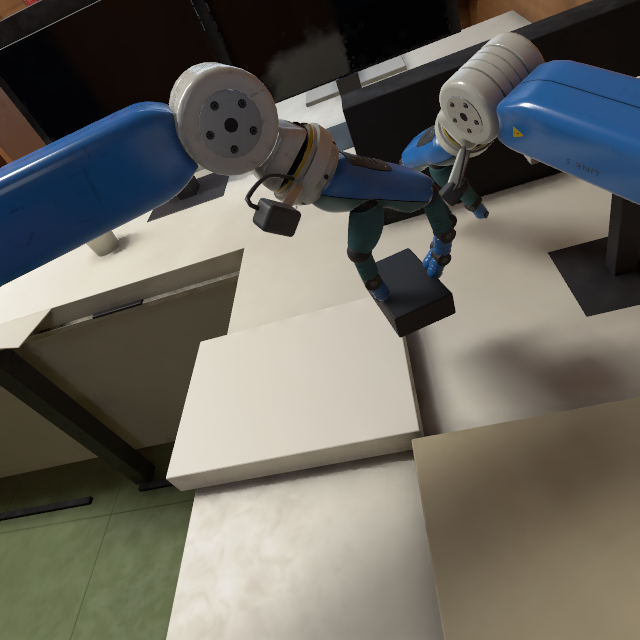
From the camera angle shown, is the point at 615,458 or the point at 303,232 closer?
the point at 615,458

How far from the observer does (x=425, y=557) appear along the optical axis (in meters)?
0.414

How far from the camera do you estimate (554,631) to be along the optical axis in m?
0.317

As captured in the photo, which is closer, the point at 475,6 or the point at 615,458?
the point at 615,458

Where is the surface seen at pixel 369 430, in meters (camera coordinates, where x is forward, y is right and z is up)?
(0.483, 0.052, -0.117)

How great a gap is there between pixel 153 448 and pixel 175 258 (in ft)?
3.129

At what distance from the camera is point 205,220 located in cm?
105.9

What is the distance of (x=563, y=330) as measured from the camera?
1.727 ft

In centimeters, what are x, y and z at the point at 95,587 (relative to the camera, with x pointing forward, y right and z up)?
(135.7, -66.6, -79.3)

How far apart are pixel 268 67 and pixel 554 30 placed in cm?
59.8

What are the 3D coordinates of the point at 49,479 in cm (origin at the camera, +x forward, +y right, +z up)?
(173.8, -102.7, -60.6)

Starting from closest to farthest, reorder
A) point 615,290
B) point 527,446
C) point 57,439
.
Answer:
point 527,446
point 615,290
point 57,439

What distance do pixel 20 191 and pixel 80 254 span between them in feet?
3.260

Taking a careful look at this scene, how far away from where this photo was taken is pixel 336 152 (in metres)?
0.359

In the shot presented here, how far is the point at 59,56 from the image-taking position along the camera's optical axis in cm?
95.5

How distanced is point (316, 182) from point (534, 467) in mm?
302

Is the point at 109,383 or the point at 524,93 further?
the point at 109,383

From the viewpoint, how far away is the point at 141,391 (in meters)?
1.384

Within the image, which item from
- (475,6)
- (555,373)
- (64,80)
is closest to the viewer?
(555,373)

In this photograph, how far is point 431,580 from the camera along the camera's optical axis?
39.9 centimetres

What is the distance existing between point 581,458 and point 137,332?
1.083 m

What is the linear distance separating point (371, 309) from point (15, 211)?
41.7 cm

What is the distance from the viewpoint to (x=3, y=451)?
5.337ft
